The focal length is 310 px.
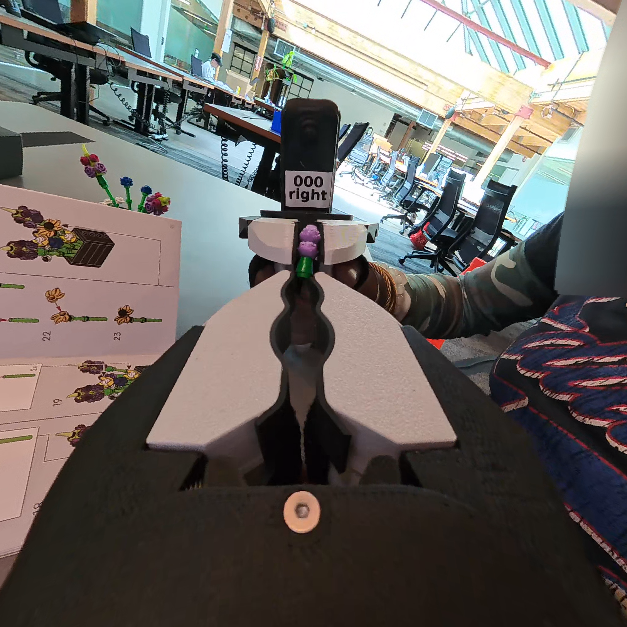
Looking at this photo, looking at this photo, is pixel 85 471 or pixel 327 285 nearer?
pixel 85 471

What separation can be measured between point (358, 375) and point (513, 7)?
6844 mm

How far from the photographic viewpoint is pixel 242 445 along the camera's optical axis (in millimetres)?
67

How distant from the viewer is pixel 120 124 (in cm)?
343.4

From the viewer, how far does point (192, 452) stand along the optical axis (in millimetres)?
63

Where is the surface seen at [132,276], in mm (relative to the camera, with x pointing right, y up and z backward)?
(-123, 25, -207)

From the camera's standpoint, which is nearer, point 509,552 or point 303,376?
point 509,552

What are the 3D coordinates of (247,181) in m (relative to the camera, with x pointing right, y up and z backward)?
(-0.708, 1.421, -3.230)

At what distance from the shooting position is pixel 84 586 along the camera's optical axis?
0.04 m

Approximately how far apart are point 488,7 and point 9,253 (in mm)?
6968

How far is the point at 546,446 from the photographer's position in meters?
0.21

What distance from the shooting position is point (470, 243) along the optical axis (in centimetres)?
264.4

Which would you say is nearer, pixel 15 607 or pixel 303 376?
pixel 15 607

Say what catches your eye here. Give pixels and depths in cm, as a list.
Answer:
- open instruction booklet (55, 289): 18.3 cm

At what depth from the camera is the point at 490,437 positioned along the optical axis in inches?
2.62

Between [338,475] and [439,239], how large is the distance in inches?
129.90

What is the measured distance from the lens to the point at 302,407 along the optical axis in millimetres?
234

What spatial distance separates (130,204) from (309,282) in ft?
0.90
